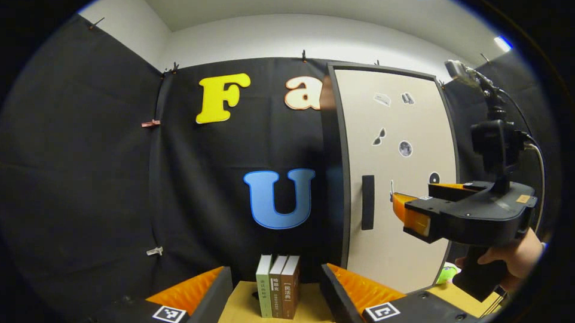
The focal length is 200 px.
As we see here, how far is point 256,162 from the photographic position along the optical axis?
888 millimetres

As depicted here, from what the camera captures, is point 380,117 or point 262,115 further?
point 262,115

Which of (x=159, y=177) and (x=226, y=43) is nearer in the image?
(x=159, y=177)

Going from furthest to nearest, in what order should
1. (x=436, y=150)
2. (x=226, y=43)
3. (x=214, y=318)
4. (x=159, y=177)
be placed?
(x=226, y=43) > (x=159, y=177) > (x=436, y=150) > (x=214, y=318)

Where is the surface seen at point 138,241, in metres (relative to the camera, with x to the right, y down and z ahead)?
(-0.641, 0.379, 0.568)

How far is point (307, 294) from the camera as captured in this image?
0.664m

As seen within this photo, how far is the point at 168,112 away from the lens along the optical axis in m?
0.821

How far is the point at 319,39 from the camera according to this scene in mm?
1028

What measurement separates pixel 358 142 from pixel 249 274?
858 mm

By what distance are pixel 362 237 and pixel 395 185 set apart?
176 mm

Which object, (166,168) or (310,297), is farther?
(166,168)

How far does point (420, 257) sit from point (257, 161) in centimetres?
80.0

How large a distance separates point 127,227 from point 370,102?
3.282 feet

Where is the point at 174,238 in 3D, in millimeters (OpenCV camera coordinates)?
(-555, 422, 748)

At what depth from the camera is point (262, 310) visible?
18.89 inches

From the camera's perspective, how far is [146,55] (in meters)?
0.789

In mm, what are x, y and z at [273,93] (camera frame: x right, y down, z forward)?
(-68, -409, 949)

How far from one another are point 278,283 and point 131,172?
30.12 inches

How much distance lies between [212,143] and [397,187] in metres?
0.788

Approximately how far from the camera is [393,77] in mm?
482

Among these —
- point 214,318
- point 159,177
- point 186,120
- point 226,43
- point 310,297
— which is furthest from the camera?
point 226,43

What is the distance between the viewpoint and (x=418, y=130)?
451 millimetres

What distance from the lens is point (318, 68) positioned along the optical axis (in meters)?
0.993
